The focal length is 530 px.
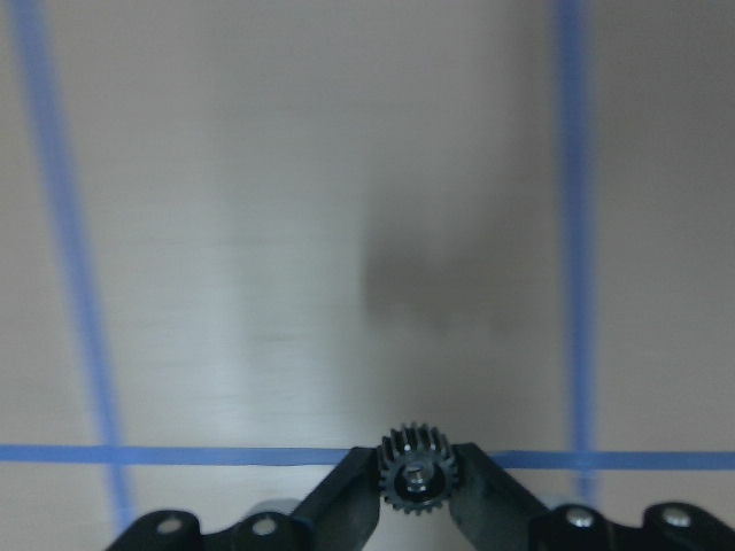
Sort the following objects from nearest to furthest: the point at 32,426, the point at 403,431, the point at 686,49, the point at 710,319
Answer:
the point at 403,431 → the point at 686,49 → the point at 710,319 → the point at 32,426

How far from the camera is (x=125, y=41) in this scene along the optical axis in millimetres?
243

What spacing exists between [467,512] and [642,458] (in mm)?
199

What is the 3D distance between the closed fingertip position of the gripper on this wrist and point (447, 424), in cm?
11.4

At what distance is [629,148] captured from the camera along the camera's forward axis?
23.8 cm

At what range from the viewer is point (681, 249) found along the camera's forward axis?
247 mm

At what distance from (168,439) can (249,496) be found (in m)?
0.053

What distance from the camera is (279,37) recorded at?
238mm

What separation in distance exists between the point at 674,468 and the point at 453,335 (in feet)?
0.434

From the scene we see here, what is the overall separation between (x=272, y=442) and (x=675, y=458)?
20.5cm

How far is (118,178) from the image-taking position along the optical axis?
0.256 metres

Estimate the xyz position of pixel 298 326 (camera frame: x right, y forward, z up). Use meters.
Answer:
(-0.036, 0.265, -0.024)

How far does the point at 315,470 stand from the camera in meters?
0.281

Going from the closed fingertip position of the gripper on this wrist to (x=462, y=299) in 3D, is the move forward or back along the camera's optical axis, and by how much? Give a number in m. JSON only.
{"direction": "forward", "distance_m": 0.096}

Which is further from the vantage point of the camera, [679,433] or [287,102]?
[679,433]

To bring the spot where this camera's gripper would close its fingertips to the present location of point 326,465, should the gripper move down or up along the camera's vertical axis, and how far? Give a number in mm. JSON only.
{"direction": "down", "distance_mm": 41}

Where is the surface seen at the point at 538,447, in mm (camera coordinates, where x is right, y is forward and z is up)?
(85, 270, -86)

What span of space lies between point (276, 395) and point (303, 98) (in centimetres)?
14.7

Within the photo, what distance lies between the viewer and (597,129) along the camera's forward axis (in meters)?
0.237

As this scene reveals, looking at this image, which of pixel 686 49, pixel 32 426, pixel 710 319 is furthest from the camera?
pixel 32 426

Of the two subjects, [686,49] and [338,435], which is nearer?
[686,49]

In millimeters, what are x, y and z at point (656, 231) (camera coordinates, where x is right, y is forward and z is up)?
(132, 245, 21)

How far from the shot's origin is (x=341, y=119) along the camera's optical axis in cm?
24.3

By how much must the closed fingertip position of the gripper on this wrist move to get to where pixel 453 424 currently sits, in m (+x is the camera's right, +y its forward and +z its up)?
(0.029, 0.110, -0.017)

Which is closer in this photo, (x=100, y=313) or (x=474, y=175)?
(x=474, y=175)

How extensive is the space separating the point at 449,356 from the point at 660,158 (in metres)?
0.132

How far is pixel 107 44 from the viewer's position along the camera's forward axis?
24.4 centimetres
